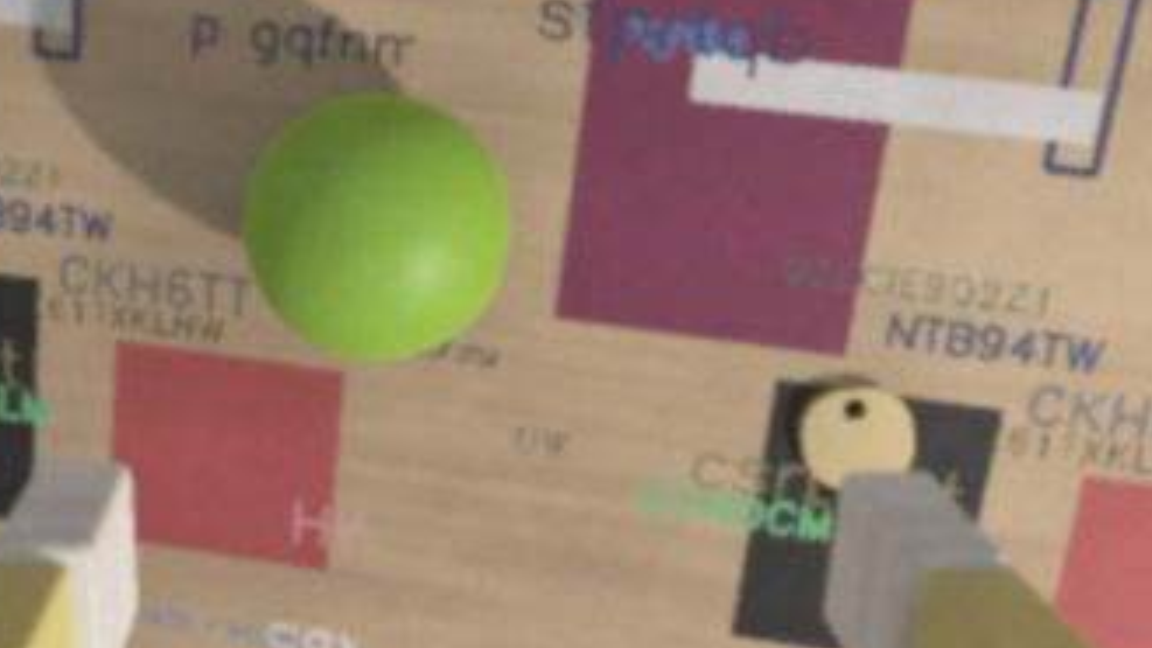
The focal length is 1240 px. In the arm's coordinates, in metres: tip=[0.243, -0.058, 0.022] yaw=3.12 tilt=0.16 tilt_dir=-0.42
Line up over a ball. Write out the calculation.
Ball: pixel (376, 225)
Where the gripper would land: (524, 282)
Gap right in the picture ≈ -0.020 m
Gap up in the picture ≈ 0.019 m
Picture right, in the arm's axes = (cos(yaw), sin(yaw)) = (cos(3.12), sin(3.12)) = (-1.000, 0.022)
Picture up, in the arm's axes = (-sin(yaw), cos(yaw)) = (-0.022, -1.000)
Move = gap right * picture right + gap up * picture up = -0.020 * (-1.000, 0.022) + 0.019 * (-0.022, -1.000) = (0.020, -0.019) m
New position = tip + move = (0.243, -0.058) + (0.020, -0.019) = (0.263, -0.077) m
Distance to move = sqrt(0.020^2 + (-0.019)^2) = 0.028 m
Lined up to begin with (within 0.02 m)? 0.028 >= 0.02, so no
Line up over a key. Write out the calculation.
Key: pixel (856, 436)
Where the gripper would land: (524, 282)
Gap right in the picture ≈ 0.059 m
Gap up in the picture ≈ -0.024 m
Picture right, in the arm's axes = (cos(yaw), sin(yaw)) = (cos(3.12), sin(3.12)) = (-1.000, 0.022)
Picture up, in the arm's axes = (-sin(yaw), cos(yaw)) = (-0.022, -1.000)
Move = gap right * picture right + gap up * picture up = 0.059 * (-1.000, 0.022) + (-0.024) * (-0.022, -1.000) = (-0.058, 0.025) m
New position = tip + move = (0.243, -0.058) + (-0.058, 0.025) = (0.185, -0.033) m
Distance to move = sqrt((-0.058)^2 + 0.025^2) = 0.063 m
Lined up to begin with (within 0.02 m)? 0.063 >= 0.02, so no
